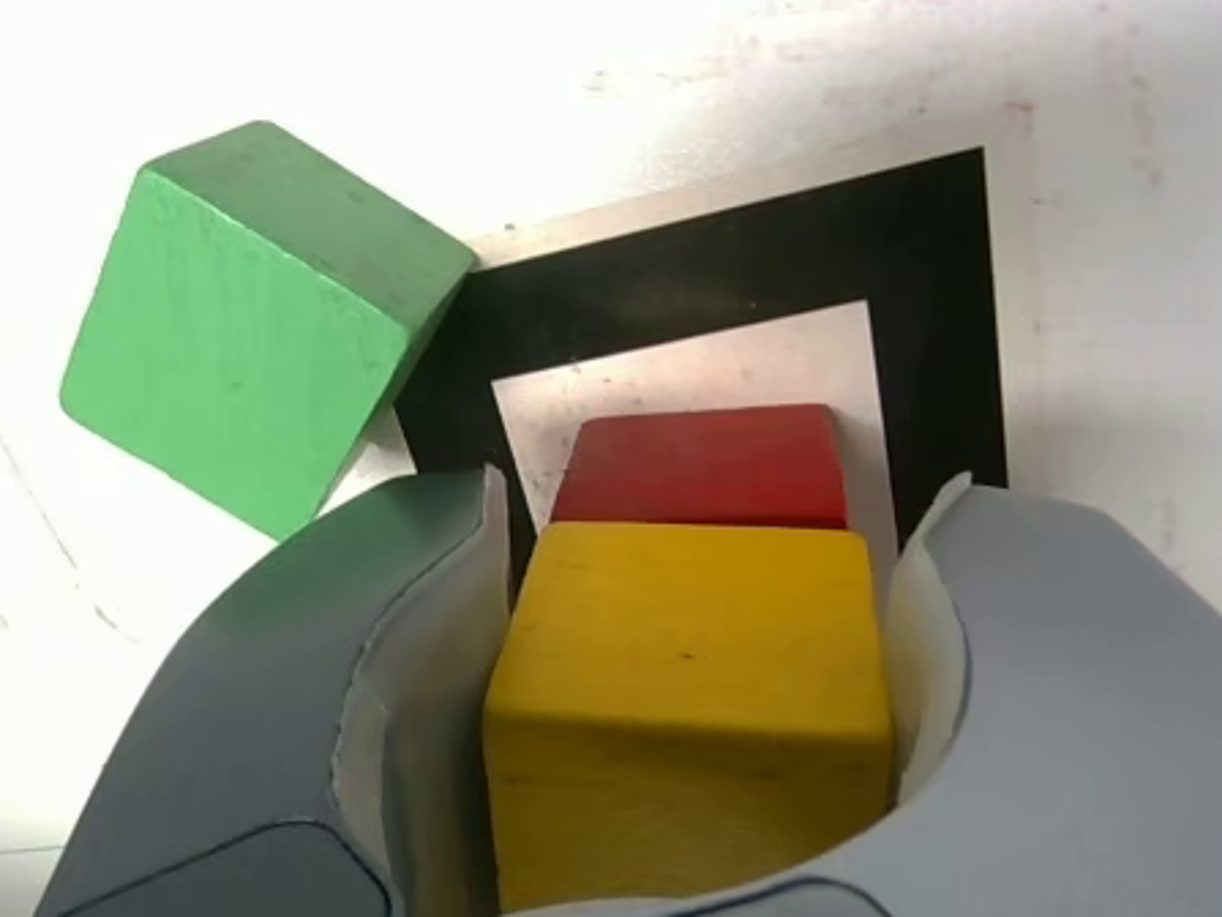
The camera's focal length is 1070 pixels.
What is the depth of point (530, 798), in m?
0.113
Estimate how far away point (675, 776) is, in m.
0.107
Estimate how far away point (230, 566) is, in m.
0.210
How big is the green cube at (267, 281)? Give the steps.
True size ~ 5.4 cm
Edge pixels: (157, 466), (338, 164)
Size in the image = sqrt((338 - 157)**2 + (466 - 164)**2) = 352 px
